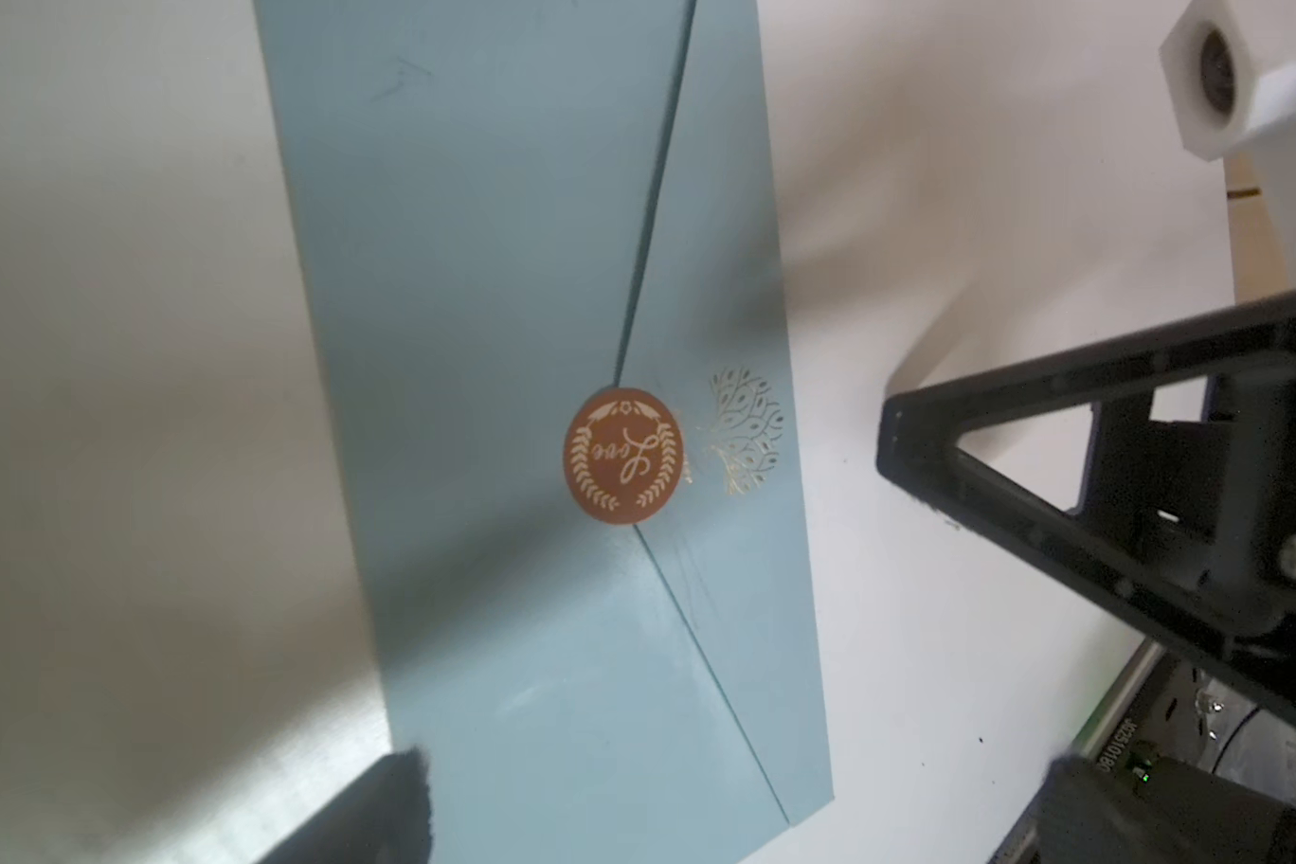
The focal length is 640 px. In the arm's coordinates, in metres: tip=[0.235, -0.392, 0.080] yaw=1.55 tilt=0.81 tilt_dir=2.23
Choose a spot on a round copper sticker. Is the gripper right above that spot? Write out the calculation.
Round copper sticker: pixel (621, 453)
Spot straight below the gripper: (564, 671)
Gap right in the picture ≈ 0.013 m
Gap up in the picture ≈ 0.045 m
Picture right, in the arm's axes = (cos(yaw), sin(yaw)) = (cos(1.55), sin(1.55)) = (0.021, 1.000)
Picture up, in the arm's axes = (-sin(yaw), cos(yaw)) = (-1.000, 0.021)
Move = gap right × picture right + gap up × picture up = 0.013 × (0.021, 1.000) + 0.045 × (-1.000, 0.021) = (-0.045, 0.014) m
Target = tip + move = (0.235, -0.392) + (-0.045, 0.014) = (0.190, -0.378) m
Length of the move = √((-0.045)² + 0.014²) = 0.047 m
Lined up (within 0.02 m)? 0.047 ≥ 0.02, so no
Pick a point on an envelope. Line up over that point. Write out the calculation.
Envelope: pixel (513, 66)
Spot straight below the gripper: (564, 671)
Gap right in the picture ≈ -0.013 m
Gap up in the picture ≈ 0.120 m
Picture right, in the arm's axes = (cos(yaw), sin(yaw)) = (cos(1.55), sin(1.55)) = (0.021, 1.000)
Picture up, in the arm's axes = (-sin(yaw), cos(yaw)) = (-1.000, 0.021)
Move = gap right × picture right + gap up × picture up = -0.013 × (0.021, 1.000) + 0.120 × (-1.000, 0.021) = (-0.120, -0.010) m
Target = tip + move = (0.235, -0.392) + (-0.120, -0.010) = (0.115, -0.402) m
Length of the move = √((-0.120)² + (-0.010)²) = 0.120 m
Lined up before moving (within 0.02 m)? 0.120 ≥ 0.02, so no
